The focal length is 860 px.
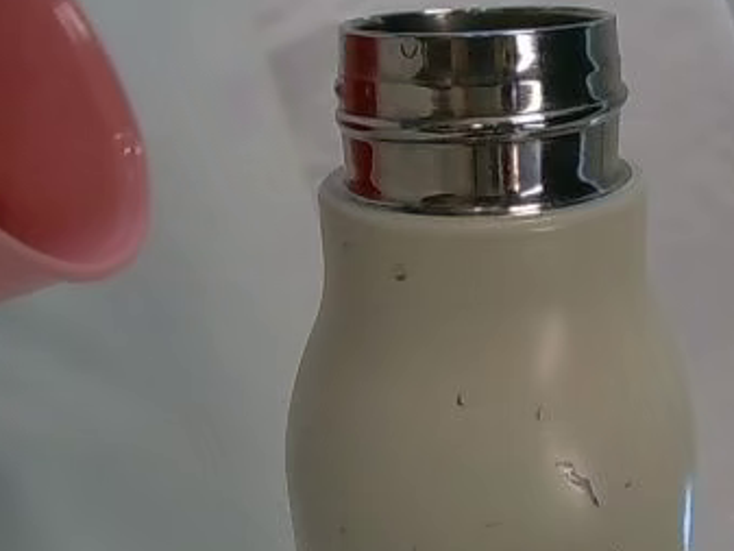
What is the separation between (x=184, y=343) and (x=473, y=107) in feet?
0.801

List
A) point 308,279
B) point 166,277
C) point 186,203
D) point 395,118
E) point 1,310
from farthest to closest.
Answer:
point 308,279, point 186,203, point 166,277, point 1,310, point 395,118

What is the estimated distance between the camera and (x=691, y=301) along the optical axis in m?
0.543

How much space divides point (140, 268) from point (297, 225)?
207 millimetres

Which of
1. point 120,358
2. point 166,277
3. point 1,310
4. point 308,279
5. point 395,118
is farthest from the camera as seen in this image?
point 308,279

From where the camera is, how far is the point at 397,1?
0.638 metres

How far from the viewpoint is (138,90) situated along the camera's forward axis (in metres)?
0.386

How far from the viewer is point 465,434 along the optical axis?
0.119 m

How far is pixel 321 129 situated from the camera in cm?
64.2

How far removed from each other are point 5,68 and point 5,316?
9.8cm

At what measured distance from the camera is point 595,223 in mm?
116

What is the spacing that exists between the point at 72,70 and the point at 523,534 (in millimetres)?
118

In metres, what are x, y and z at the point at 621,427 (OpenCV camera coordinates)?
(0.038, 0.023, 0.123)

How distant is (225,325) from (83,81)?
0.215 metres

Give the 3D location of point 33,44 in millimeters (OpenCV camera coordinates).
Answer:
(-61, -42, 166)

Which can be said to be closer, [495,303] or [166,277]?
[495,303]

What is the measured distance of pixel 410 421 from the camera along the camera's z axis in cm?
12.2

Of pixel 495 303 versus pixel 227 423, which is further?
pixel 227 423

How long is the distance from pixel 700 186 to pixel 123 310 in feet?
1.317

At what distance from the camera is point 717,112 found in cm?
56.1

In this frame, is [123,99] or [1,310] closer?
[123,99]

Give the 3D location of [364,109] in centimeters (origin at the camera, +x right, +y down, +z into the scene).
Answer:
(0.0, -2.3, 11.9)

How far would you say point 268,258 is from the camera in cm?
46.1
